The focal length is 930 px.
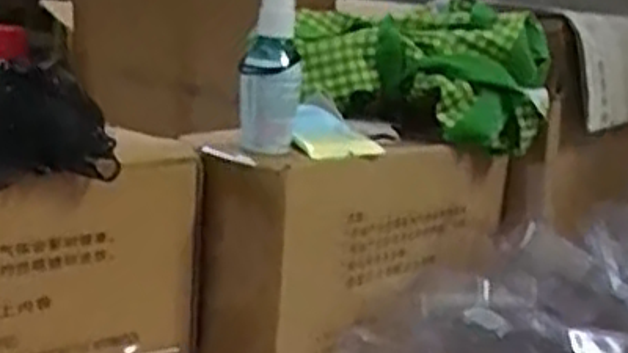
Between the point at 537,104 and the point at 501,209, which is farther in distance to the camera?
the point at 501,209

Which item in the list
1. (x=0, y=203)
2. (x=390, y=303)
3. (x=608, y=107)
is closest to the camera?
(x=0, y=203)

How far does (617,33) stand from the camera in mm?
801

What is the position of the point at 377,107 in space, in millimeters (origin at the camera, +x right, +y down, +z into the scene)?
(53, -57, 778)

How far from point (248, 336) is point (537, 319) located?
0.222 metres

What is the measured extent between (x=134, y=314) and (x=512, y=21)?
366 millimetres

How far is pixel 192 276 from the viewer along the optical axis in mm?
603

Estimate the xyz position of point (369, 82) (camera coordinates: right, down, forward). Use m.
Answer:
(0.044, -0.074, 0.741)

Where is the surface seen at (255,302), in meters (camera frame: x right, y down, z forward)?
(-0.038, 0.081, 0.598)

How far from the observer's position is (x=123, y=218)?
56.1 cm

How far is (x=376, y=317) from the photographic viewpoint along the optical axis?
67.1 cm

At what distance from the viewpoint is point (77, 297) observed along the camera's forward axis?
0.559 meters

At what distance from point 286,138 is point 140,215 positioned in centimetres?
11.6

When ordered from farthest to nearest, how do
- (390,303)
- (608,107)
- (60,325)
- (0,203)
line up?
(608,107) > (390,303) > (60,325) > (0,203)

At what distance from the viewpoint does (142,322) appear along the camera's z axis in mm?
589

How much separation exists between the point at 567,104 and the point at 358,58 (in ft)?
0.598

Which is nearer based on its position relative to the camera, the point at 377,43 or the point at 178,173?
the point at 178,173

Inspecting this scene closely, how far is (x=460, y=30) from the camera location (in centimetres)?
72.1

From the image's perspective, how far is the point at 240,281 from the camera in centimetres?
60.0

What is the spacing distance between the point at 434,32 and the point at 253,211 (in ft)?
0.720

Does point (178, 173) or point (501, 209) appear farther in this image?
point (501, 209)

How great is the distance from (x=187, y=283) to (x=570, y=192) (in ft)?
1.167

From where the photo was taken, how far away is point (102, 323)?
22.65 inches
